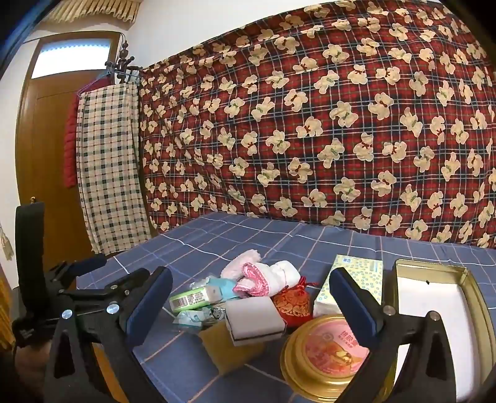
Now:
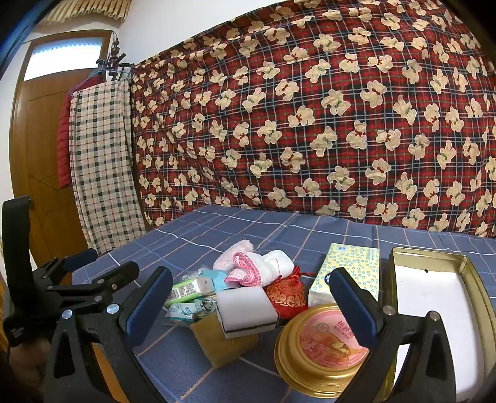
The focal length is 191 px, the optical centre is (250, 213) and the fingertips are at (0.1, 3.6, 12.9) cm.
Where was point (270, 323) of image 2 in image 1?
[277, 332]
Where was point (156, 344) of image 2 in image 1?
[163, 350]
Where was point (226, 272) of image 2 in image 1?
[234, 281]
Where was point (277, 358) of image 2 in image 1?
[283, 365]
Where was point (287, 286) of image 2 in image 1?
[293, 296]
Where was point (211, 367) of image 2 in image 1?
[218, 374]
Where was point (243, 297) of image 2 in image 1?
[251, 306]
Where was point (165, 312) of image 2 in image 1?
[172, 318]
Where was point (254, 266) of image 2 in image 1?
[263, 277]
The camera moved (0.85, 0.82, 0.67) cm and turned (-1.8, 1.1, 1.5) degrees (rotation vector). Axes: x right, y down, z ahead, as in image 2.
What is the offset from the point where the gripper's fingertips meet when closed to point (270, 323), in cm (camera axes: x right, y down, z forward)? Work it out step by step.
Same point in image 1: (277, 332)
Lens distortion: too large to triangulate
Depth by eye ≈ 17.3 cm
Right of the camera ≈ 2.1 cm
Down from the camera ≈ 11.3 cm
From the fingertips = (right, down, depth) - fingertips = (2.1, 11.3, 17.3) - (0.1, 3.6, 12.9) = (2.0, 7.7, 4.4) cm
Between the fingers? no
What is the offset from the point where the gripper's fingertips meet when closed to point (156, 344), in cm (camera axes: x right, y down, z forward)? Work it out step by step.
Same point in image 1: (163, 350)
Lens distortion: too large to triangulate
Depth by eye ≈ 19.0 cm
Right of the camera ≈ -12.8 cm
Down from the camera ≈ 17.9 cm
From the fingertips = (right, down, depth) - fingertips = (-12.8, 17.9, 19.0) - (0.1, 3.6, 12.9) = (-12.9, 14.3, 6.1) cm
Between the fingers? no
